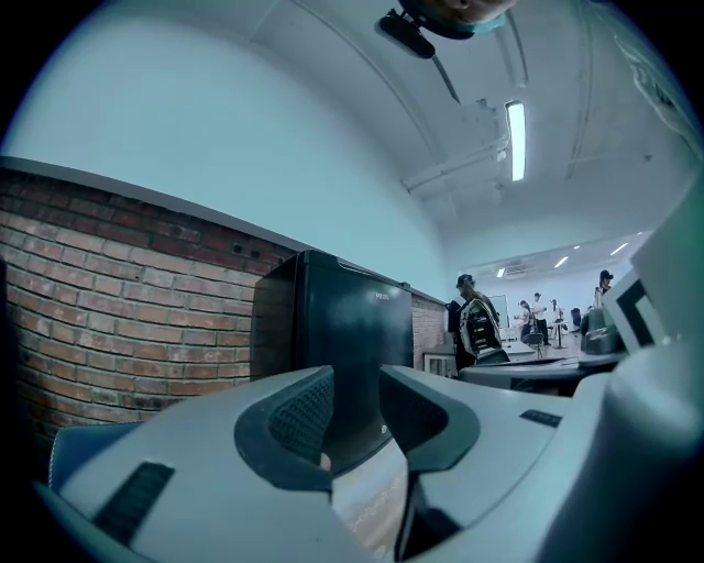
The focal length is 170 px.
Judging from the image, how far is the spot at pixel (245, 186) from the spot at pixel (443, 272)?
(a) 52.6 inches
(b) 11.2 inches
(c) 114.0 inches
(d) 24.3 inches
(c)
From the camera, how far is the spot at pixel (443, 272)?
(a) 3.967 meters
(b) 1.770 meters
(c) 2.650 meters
(c)
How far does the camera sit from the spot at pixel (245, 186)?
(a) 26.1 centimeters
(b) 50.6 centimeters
(b)
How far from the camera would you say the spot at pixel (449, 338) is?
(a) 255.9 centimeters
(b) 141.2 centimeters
(a)
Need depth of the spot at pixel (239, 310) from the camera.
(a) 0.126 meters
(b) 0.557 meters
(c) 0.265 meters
(b)
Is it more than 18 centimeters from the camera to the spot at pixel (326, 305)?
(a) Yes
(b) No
(a)
